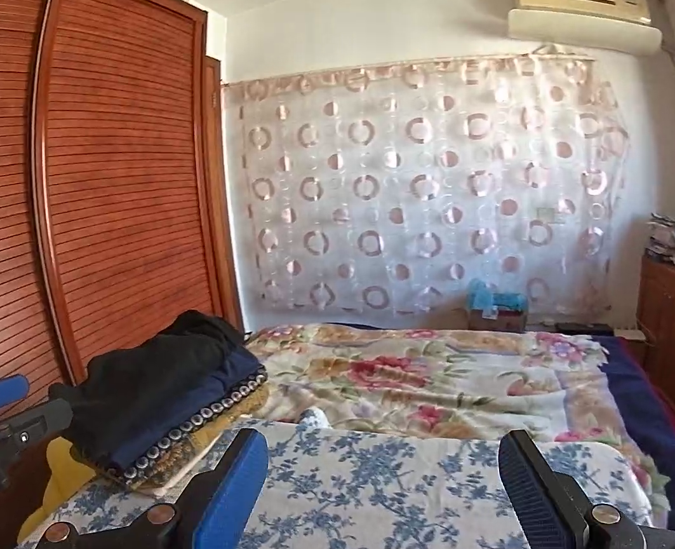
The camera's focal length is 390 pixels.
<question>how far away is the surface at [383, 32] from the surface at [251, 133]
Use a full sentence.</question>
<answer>Measured in 3D, the distance from the surface at [251, 133] to the surface at [383, 32] is 95.1 centimeters.</answer>
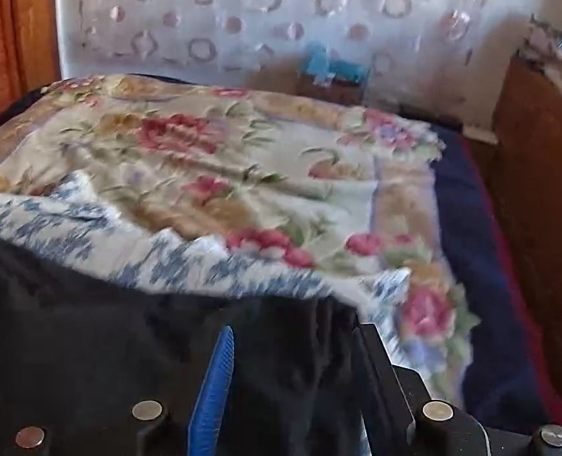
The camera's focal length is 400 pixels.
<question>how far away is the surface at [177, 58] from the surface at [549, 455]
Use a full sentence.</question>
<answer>Measured in 3D, the distance from the surface at [549, 455] to the surface at [177, 58] is 222.0 centimeters.</answer>
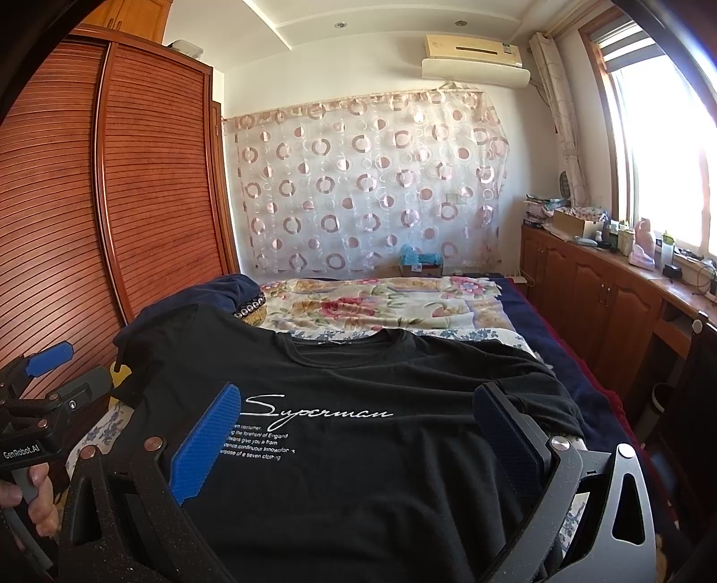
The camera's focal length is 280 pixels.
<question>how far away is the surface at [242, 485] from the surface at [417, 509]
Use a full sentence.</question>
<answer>Measured in 3D, the distance from the surface at [417, 509] to the surface at [242, 485] is 13.9 centimeters.</answer>
